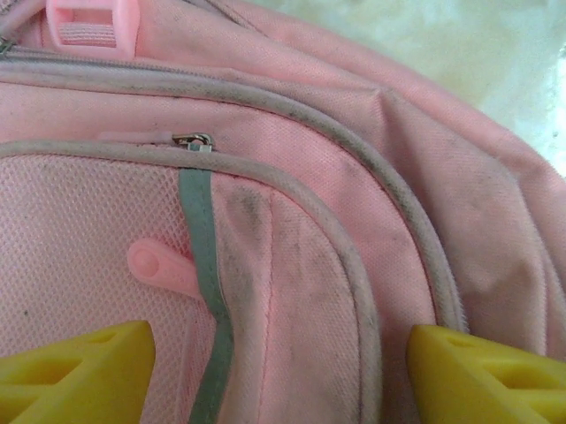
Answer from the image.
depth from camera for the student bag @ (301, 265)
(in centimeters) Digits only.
9.1
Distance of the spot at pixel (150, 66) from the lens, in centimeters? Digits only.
12.3
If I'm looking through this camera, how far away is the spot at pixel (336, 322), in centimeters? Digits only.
8.8
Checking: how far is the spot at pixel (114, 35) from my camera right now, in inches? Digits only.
4.9
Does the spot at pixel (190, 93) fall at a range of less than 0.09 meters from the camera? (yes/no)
No.
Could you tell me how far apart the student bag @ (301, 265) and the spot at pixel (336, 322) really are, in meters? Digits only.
0.017
